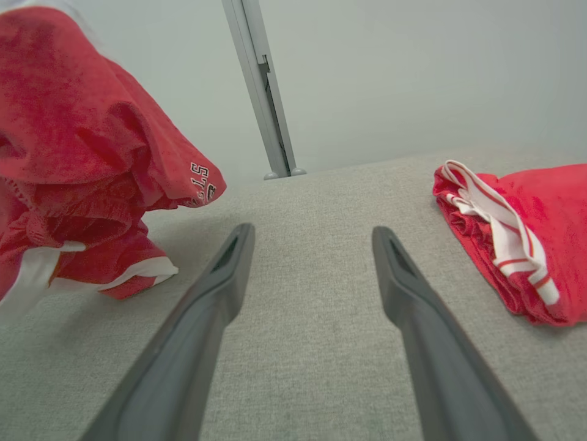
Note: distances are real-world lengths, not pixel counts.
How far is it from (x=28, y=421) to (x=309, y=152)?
0.64 metres

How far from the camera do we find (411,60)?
58.6cm

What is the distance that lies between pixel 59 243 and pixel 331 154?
59.6 cm

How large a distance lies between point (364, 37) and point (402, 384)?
614 millimetres

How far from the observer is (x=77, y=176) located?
18.1 centimetres

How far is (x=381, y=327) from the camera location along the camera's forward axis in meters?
0.20

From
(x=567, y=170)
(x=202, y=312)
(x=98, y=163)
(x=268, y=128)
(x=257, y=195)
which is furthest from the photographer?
(x=268, y=128)

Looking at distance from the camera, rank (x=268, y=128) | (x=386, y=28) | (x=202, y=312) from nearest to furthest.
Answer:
(x=202, y=312) → (x=386, y=28) → (x=268, y=128)

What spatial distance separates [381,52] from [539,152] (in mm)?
364

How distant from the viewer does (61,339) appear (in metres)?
0.26

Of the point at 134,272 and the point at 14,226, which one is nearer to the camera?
the point at 14,226

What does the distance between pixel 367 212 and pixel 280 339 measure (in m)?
0.16

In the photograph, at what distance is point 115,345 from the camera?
243 mm

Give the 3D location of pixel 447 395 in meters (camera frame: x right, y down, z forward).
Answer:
(0.030, 0.034, 0.055)

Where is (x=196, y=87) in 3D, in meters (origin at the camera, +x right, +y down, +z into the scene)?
(-0.211, -0.290, 0.663)

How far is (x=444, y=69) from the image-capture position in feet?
1.93

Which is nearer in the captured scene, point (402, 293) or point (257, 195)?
point (402, 293)

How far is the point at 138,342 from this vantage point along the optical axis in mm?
238

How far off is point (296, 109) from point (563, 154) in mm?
492

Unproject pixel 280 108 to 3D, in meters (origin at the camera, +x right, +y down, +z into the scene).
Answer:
(-0.029, -0.252, 0.670)

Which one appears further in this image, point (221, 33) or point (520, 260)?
point (221, 33)

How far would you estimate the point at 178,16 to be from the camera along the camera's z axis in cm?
58.9

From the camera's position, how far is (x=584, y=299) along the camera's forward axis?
16.5cm
